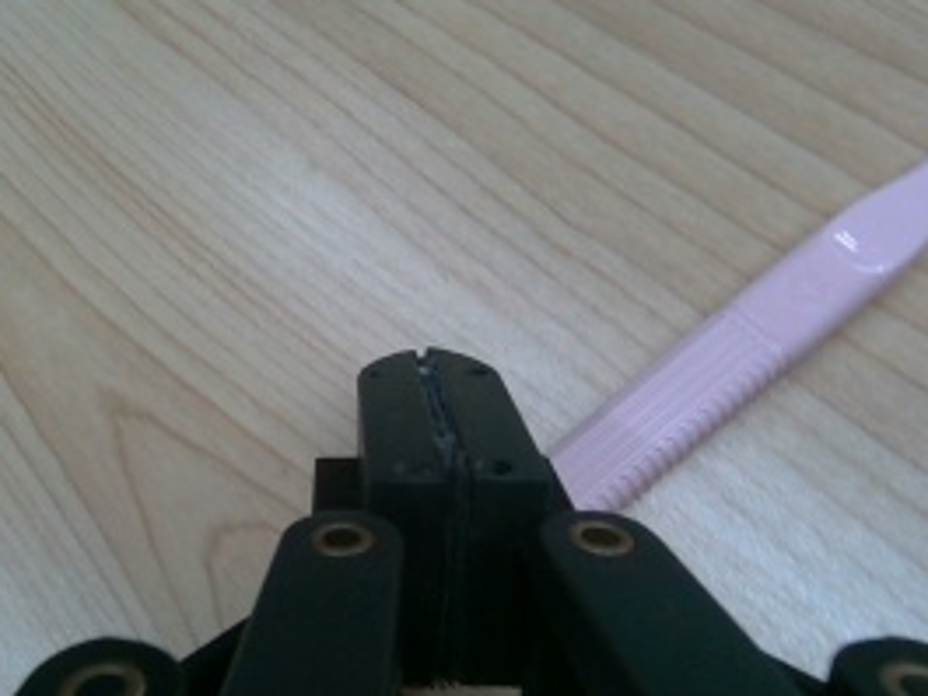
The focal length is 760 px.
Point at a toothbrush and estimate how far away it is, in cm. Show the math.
Pixel: (821, 292)
Endpoints: (819, 232), (870, 294)
Span in the image = sqrt((870 - 819)^2 + (294 - 232)^2) = 80 px
Real span: about 1.2 cm
Distance from the camera = focal length * real span / span in the image = 760 * 1.2 / 80 = 11.4 cm
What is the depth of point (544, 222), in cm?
12.8
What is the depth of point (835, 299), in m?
0.115
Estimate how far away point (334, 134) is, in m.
0.143
